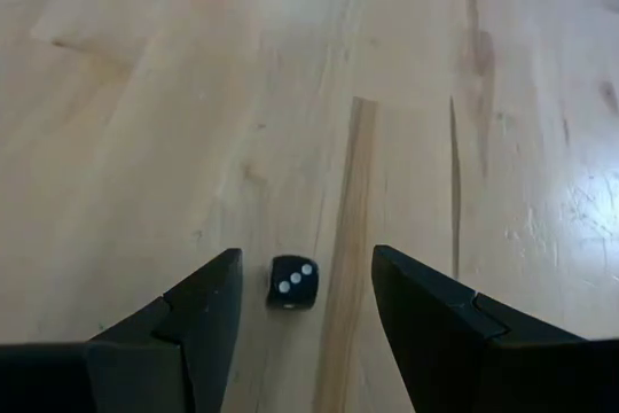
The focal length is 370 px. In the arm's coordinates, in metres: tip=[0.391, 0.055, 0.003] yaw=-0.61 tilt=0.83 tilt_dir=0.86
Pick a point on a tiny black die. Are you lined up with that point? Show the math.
Tiny black die: at (295, 281)
Where the gripper would land if it went straight down: (315, 268)
Gap right in the picture ≈ -0.006 m
Gap up in the picture ≈ -0.004 m
Picture right, in the arm's axes = (cos(yaw), sin(yaw)) = (cos(-0.61), sin(-0.61)) = (0.820, -0.573)
Picture up, in the arm's axes = (-sin(yaw), cos(yaw)) = (0.573, 0.820)
Move = gap right × picture right + gap up × picture up = -0.006 × (0.820, -0.573) + (-0.004) × (0.573, 0.820) = (-0.007, 0.000) m
New position = tip + move = (0.391, 0.055) + (-0.007, 0.000) = (0.384, 0.055) m
Distance to move = √((-0.007)² + 0.000²) = 0.007 m
Lined up (within 0.02 m)? 0.007 < 0.02, so yes
